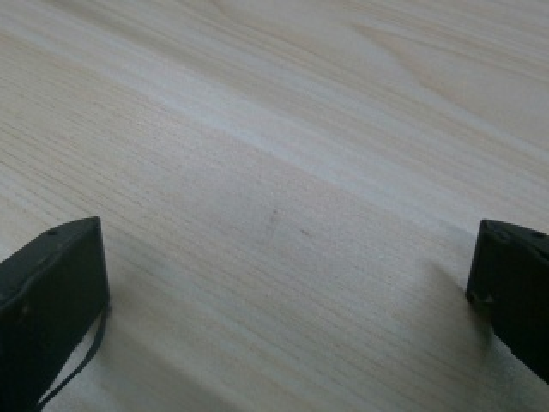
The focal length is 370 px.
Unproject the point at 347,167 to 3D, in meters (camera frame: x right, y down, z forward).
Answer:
(0.023, -0.012, 0.121)

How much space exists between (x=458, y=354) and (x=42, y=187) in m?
0.128

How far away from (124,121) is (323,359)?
0.097 m

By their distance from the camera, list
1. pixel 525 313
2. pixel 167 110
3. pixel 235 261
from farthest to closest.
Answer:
pixel 167 110 → pixel 235 261 → pixel 525 313

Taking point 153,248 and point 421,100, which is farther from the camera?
point 421,100

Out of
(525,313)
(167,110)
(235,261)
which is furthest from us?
(167,110)

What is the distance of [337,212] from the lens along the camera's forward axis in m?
0.114

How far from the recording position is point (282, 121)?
128 millimetres

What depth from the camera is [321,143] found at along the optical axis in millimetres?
125

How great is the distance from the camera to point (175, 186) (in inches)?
4.51

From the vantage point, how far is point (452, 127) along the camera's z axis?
13.1 centimetres

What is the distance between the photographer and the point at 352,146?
0.125 metres

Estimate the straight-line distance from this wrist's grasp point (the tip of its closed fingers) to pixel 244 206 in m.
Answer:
0.013

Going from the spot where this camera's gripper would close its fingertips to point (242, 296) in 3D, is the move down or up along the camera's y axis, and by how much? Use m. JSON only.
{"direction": "down", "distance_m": 0.018}

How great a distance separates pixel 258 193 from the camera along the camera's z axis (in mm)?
115

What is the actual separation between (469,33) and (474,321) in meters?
0.113

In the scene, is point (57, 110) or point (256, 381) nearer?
point (256, 381)

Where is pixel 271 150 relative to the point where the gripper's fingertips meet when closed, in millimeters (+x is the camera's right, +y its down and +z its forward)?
(-3, -25, 10)

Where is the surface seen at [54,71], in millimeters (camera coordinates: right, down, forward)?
(-81, -50, 132)

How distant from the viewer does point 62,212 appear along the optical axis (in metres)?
0.109

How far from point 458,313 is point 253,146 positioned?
77 mm

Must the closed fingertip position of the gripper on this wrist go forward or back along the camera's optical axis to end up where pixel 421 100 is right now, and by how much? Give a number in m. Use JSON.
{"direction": "forward", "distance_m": 0.022}

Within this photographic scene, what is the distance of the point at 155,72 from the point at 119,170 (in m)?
0.042

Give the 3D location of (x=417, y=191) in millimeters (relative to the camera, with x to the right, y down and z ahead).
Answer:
(44, -5, 119)

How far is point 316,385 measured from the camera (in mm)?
93

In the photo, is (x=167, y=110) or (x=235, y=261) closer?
(x=235, y=261)

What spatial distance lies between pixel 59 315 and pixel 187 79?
3.76 inches
